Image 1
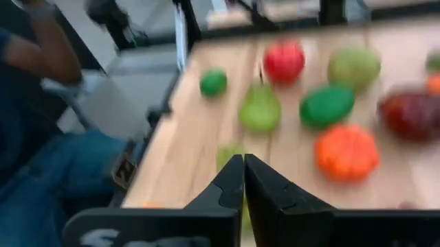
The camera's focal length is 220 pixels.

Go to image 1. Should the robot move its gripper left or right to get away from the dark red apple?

Left

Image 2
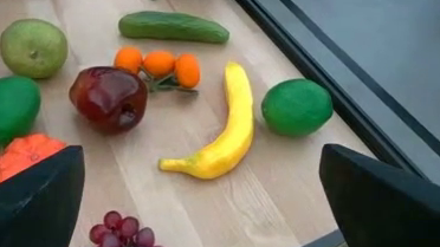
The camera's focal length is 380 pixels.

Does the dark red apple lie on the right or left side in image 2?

Left

